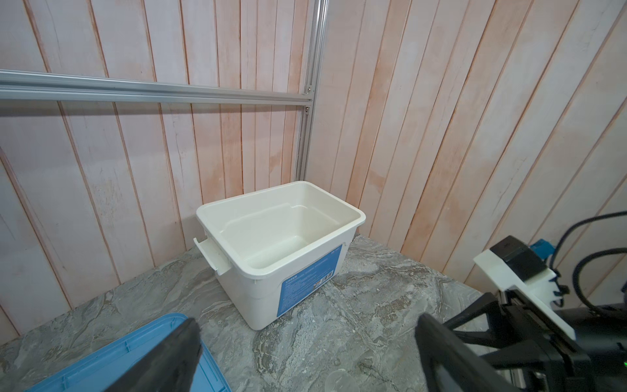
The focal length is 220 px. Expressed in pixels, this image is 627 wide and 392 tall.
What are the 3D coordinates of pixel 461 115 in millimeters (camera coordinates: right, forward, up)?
(418, 593, 219)

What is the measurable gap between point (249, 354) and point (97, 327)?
283 mm

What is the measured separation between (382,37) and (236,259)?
2.275ft

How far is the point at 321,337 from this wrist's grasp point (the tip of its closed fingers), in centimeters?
40.3

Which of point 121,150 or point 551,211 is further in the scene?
point 551,211

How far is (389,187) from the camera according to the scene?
0.751 metres

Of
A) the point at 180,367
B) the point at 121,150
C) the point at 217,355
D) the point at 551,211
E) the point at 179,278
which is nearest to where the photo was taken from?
the point at 180,367

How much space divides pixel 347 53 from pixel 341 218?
1.647 ft

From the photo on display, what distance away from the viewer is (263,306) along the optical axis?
1.283 feet

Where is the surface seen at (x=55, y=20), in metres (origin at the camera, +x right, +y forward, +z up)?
(-0.355, 0.309, 0.241)

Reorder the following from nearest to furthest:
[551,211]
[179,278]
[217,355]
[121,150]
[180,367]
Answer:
[180,367] < [217,355] < [121,150] < [179,278] < [551,211]

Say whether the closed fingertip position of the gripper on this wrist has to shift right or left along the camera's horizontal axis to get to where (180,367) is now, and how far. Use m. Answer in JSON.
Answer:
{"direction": "left", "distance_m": 0.045}

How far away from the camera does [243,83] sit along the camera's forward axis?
1.924ft

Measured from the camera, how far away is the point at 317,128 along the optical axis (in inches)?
32.80

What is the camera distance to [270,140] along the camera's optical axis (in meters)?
0.736

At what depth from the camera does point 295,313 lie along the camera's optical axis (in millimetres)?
478

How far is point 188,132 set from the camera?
0.509 m

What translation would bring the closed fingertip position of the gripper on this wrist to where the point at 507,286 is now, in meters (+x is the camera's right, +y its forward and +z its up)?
(0.204, 0.127, -0.028)

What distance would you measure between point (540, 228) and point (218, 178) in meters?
0.863

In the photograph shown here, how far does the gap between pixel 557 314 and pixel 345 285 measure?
38.2cm

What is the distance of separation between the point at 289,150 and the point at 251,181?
0.663 feet

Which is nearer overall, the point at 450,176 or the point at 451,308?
the point at 451,308

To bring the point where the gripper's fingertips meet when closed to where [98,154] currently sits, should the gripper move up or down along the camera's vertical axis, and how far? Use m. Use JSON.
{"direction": "up", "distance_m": 0.131}

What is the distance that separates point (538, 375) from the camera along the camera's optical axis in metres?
0.210

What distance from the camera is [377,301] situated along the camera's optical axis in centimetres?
53.5

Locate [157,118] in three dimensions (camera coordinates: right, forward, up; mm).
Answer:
(-307, 450, 160)

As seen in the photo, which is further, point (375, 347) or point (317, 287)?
point (317, 287)
